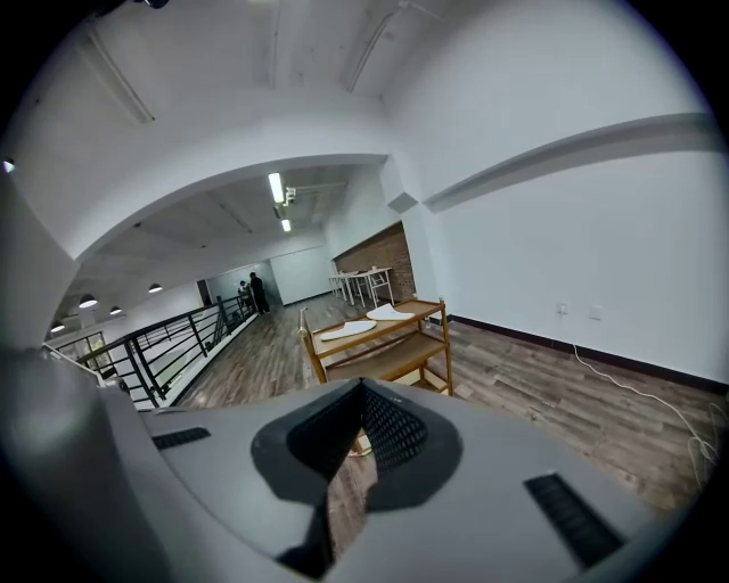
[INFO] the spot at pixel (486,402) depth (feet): 3
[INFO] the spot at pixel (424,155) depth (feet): 5
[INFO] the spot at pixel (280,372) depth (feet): 6
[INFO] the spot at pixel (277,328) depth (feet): 12
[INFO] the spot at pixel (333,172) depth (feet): 11
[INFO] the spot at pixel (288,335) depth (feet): 10
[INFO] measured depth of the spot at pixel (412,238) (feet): 7
